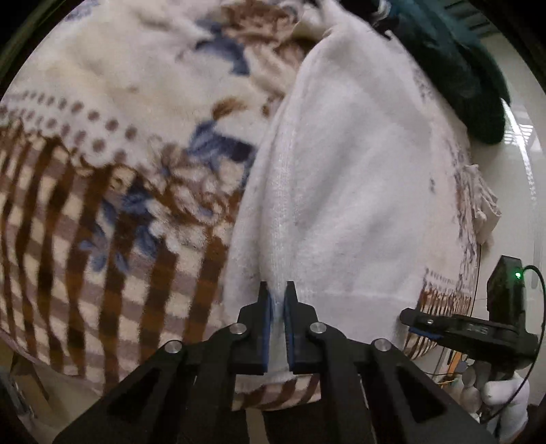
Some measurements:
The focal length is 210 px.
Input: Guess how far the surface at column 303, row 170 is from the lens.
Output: about 18cm
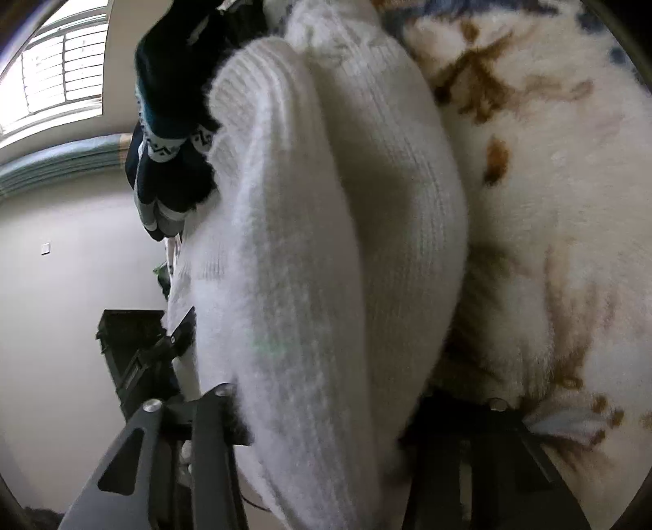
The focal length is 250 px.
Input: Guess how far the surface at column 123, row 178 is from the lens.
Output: about 145cm
